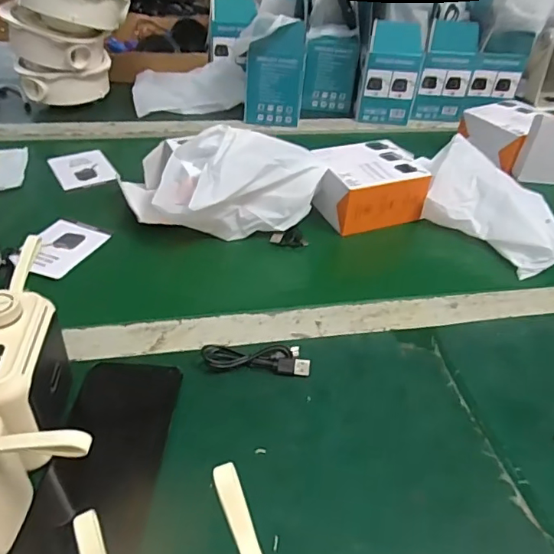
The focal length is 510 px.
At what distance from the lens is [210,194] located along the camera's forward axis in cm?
50.8

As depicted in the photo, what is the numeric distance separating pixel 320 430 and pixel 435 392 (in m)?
0.102

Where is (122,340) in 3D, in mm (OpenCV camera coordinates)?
(-130, 53, 435)

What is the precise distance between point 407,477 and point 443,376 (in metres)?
0.108

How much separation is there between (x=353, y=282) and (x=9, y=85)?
2.220 feet

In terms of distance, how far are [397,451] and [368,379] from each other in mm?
68

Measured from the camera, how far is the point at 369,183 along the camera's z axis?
0.572m

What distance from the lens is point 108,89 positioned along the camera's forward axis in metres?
0.828

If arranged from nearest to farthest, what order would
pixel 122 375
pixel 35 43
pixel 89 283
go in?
pixel 122 375 → pixel 89 283 → pixel 35 43

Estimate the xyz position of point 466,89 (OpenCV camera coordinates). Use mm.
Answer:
(312, -310, 848)

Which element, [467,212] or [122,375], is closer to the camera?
[122,375]

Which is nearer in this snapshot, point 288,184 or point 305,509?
point 305,509

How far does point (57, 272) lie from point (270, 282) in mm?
230

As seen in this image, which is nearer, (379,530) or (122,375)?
(379,530)

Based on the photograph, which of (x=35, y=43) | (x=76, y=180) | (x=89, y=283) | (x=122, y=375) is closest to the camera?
(x=122, y=375)

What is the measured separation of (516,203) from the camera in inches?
22.94

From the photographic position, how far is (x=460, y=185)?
1.980ft

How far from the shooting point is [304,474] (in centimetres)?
35.3

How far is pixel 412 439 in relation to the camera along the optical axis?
378 mm

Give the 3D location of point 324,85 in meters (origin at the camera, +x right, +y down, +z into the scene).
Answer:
(0.079, -0.319, 0.855)

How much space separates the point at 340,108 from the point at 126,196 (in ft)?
1.456

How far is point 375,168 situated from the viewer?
59.4 cm

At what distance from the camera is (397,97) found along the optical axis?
0.823 m
